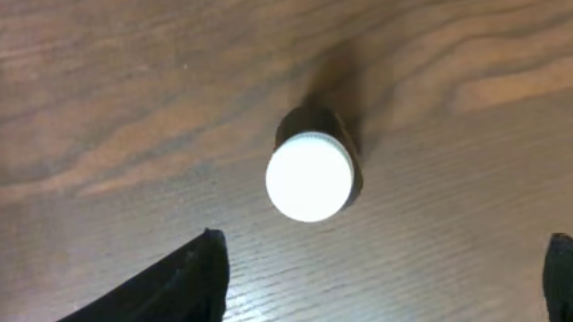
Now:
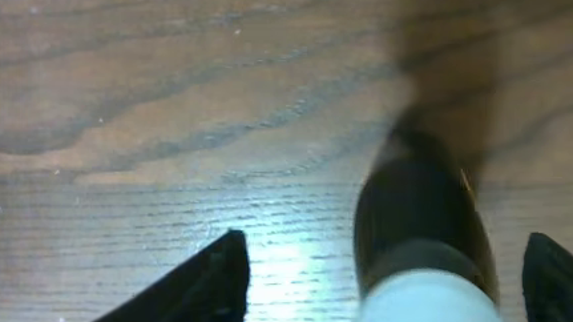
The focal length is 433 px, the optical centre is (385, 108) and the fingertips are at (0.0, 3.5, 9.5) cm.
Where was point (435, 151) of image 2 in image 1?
[327, 118]
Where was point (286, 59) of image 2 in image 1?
[222, 78]
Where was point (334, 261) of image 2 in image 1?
[274, 210]
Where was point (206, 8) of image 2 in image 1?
[161, 55]
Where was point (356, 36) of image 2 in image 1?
[267, 56]
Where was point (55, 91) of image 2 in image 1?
[53, 131]
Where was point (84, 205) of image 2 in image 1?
[84, 211]
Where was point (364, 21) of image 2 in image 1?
[270, 46]
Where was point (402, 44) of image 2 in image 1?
[296, 56]
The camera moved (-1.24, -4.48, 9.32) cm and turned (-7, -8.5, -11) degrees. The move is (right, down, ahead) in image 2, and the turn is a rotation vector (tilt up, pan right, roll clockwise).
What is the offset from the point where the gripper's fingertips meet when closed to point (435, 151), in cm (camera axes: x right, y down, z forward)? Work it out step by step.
In image 1: (327, 118)
Lens distortion: small
With the camera's turn undone = (327, 118) rotated by (7, 8.5, 11) degrees = (395, 60)
Parallax in y = 60 − 151 = -91 px
Pixels from centre = 60 − 108 = -48 px
Depth = (focal length × move down − pixels from centre × move ahead) ÷ parallax = (433 × (-4.48) − (-48) × 9.32) ÷ (-91) = (-1939.84 − (-447.36)) ÷ (-91) = -1492.48 ÷ (-91) = 16.4 cm
Right of the camera = (x − centre x) × depth ÷ focal length = (435 − 385) × 16.4 ÷ 433 = 1.9 cm
Down from the camera = (y − centre y) × depth ÷ focal length = (151 − 108) × 16.4 ÷ 433 = 1.6 cm
Offset = (right, down, depth) − fingertips = (1.9, 1.6, 16.4) − (0.0, 3.5, 9.5) = (1.9, -1.9, 6.9) cm
Between the fingers? no
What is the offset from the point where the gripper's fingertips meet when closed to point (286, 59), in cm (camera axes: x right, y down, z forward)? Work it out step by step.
In image 1: (222, 78)
Lens distortion: small
With the camera's turn undone = (222, 78) rotated by (7, 8.5, 11) degrees = (303, 3)
Parallax in y = 3 − 59 = -56 px
Pixels from centre = 3 − 108 = -105 px
Depth = (focal length × move down − pixels from centre × move ahead) ÷ parallax = (433 × (-4.48) − (-105) × 9.32) ÷ (-56) = (-1939.84 − (-978.6)) ÷ (-56) = -961.24 ÷ (-56) = 17.2 cm
Right of the camera = (x − centre x) × depth ÷ focal length = (286 − 385) × 17.2 ÷ 433 = -3.9 cm
Down from the camera = (y − centre y) × depth ÷ focal length = (59 − 108) × 17.2 ÷ 433 = -1.9 cm
Offset = (right, down, depth) − fingertips = (-3.9, -1.9, 17.2) − (0.0, 3.5, 9.5) = (-3.9, -5.4, 7.7) cm
Between the fingers? no
